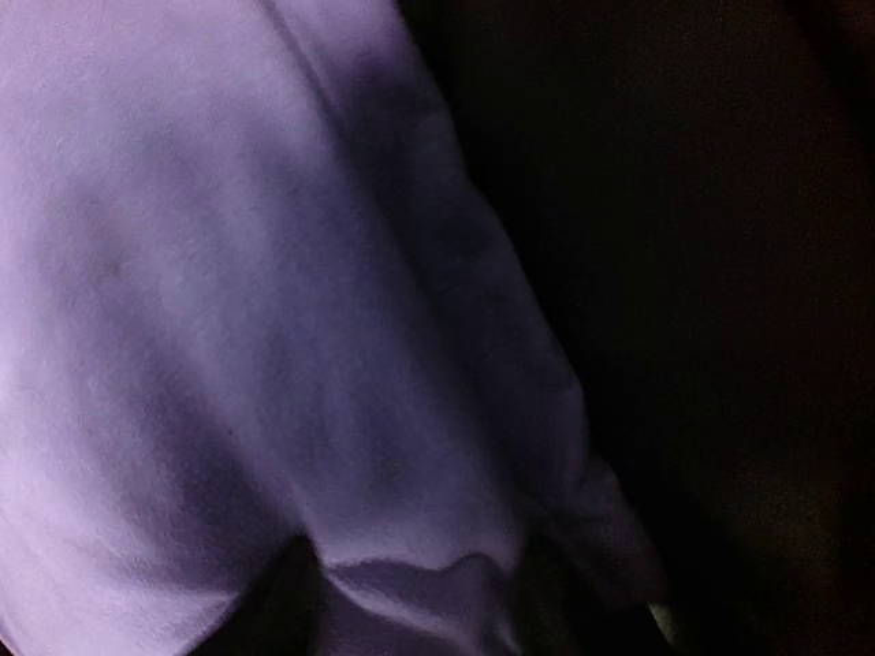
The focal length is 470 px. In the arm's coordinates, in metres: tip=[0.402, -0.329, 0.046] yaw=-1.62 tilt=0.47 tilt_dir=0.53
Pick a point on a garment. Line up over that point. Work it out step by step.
Garment: pixel (275, 334)
Spot straight below the gripper: (421, 561)
Gap right in the picture ≈ -0.024 m
Gap up in the picture ≈ 0.051 m
Picture right, in the arm's axes = (cos(yaw), sin(yaw)) = (cos(-1.62), sin(-1.62)) = (-0.049, -0.999)
Picture up, in the arm's axes = (-sin(yaw), cos(yaw)) = (0.999, -0.049)
Move = gap right × picture right + gap up × picture up = -0.024 × (-0.049, -0.999) + 0.051 × (0.999, -0.049) = (0.052, 0.021) m
Target = tip + move = (0.402, -0.329) + (0.052, 0.021) = (0.454, -0.308) m
Length of the move = √(0.052² + 0.021²) = 0.056 m
Lined up before the move (within 0.02 m)? 0.056 ≥ 0.02, so no
